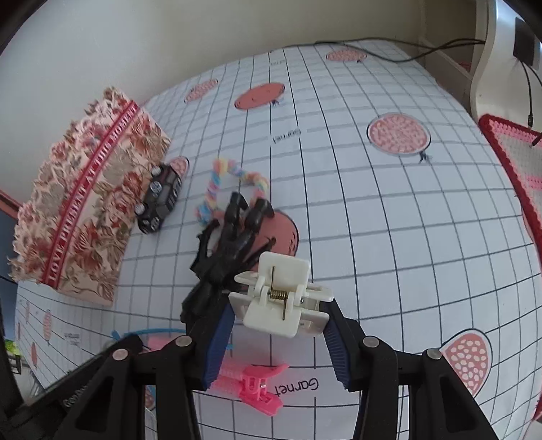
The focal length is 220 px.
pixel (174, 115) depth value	0.321 m
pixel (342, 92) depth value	0.229 m
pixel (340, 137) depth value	0.195 m
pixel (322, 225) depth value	0.160 m
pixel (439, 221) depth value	0.134 m
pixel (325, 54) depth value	0.294 m
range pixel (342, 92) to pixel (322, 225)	0.181 m
